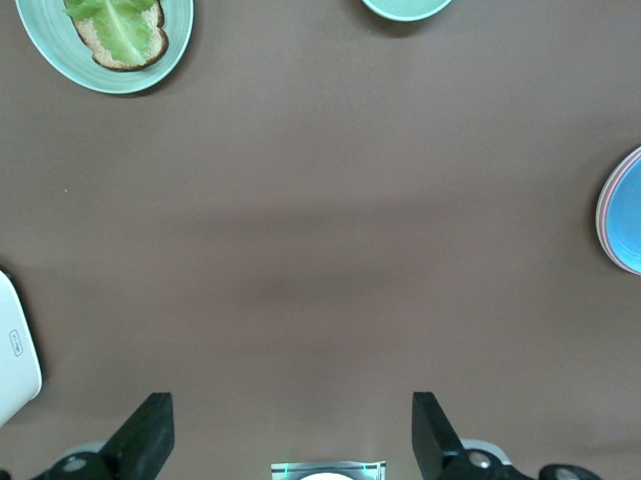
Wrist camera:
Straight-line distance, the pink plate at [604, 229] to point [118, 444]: 24 inches.
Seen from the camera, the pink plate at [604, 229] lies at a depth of 21 inches.
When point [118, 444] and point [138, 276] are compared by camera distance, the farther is point [138, 276].
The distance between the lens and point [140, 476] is 5 inches.
